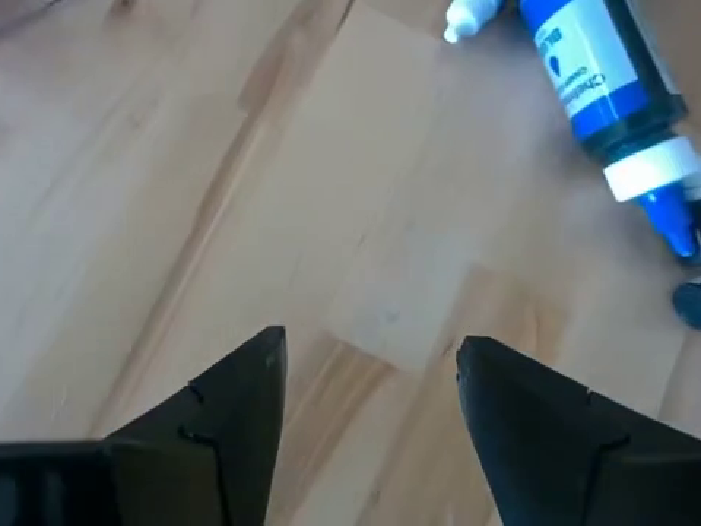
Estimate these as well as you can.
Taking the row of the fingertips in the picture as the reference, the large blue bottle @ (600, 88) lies above it.
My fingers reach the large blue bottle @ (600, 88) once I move 0.083 m to the right, 0.058 m up and 0.080 m forward.
